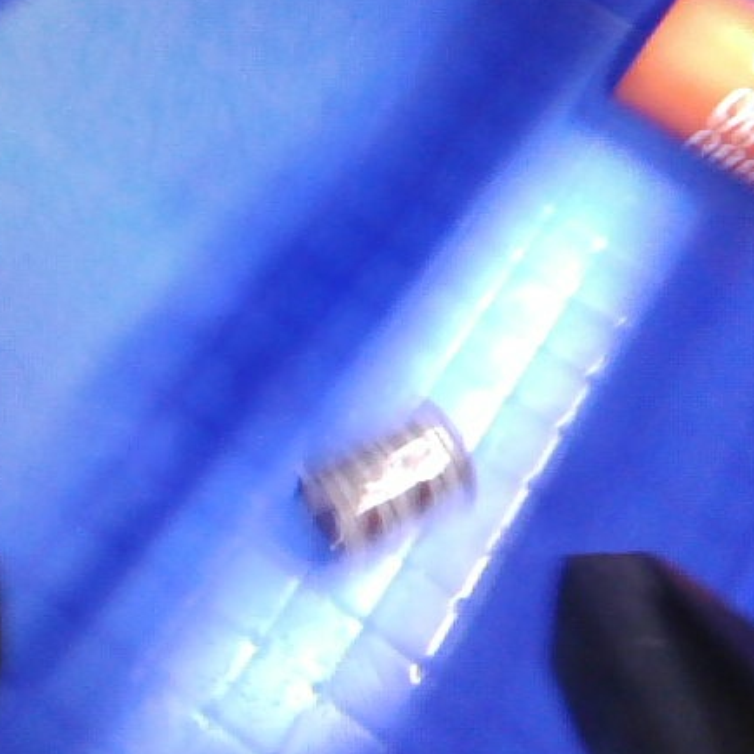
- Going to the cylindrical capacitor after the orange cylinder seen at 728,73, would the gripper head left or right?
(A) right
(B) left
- (B)
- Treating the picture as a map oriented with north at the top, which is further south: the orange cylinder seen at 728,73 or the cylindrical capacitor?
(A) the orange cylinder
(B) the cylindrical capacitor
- (B)
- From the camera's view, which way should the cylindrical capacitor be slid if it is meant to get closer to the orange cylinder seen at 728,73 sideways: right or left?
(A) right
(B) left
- (A)
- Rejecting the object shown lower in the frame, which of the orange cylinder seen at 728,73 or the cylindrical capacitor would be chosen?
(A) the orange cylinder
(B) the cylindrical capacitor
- (A)
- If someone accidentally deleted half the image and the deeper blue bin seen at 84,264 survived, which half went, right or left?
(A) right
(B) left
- (A)
